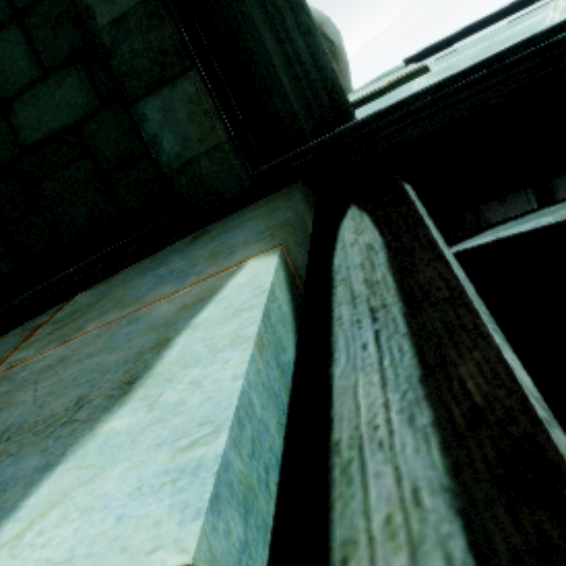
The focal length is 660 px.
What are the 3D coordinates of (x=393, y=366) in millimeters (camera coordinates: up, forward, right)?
(-185, 1476, 221)

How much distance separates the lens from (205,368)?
1433 mm

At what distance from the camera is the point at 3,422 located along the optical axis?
69.7 inches

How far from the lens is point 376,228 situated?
8.75ft

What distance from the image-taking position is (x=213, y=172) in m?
3.65

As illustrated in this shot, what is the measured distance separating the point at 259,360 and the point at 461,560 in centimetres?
66

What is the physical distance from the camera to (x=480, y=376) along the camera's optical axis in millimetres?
1289

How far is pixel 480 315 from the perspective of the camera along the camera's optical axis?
5.06 feet

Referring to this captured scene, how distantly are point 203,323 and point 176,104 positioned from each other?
81.8 inches

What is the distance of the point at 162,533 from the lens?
860mm

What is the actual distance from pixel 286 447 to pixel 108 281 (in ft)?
7.92

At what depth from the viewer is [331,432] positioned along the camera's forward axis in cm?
131

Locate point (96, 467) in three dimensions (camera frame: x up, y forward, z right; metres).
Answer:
(-0.35, 1.17, -0.35)

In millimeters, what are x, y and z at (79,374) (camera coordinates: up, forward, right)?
(-277, 1885, -610)

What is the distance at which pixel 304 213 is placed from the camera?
10.5 feet
